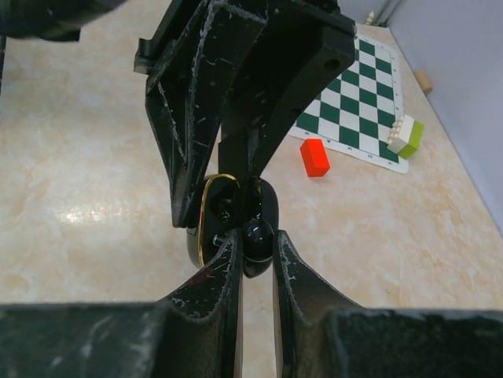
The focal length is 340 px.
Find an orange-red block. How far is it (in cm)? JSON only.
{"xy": [313, 151], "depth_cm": 48.2}
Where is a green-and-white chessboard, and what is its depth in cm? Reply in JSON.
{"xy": [352, 113], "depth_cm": 58.5}
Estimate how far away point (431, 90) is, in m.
0.708
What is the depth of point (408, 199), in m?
0.535
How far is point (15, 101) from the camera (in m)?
0.401
